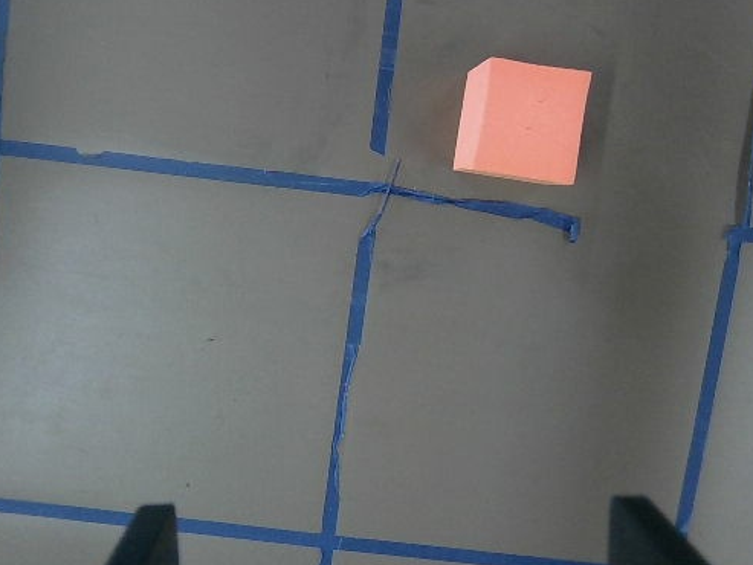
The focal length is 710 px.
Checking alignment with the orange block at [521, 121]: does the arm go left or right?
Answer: right
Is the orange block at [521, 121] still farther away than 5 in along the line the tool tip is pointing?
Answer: yes
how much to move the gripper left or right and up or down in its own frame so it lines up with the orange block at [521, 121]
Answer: 3.5 in to the right, then 4.4 in up
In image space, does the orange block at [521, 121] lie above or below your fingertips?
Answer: above
